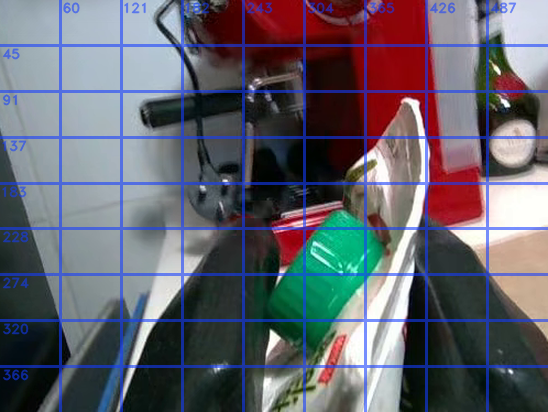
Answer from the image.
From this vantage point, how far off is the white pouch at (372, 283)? 7.6 cm.
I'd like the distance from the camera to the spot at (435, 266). 6.9 cm.
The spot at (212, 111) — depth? 43.5 cm.
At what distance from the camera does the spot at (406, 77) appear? 36.9 cm.
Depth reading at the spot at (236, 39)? 36.2 cm.
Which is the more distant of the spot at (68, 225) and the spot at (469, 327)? The spot at (68, 225).
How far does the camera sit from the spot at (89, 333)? 51.6 cm.
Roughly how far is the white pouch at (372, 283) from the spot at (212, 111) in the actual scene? 38.1 cm.
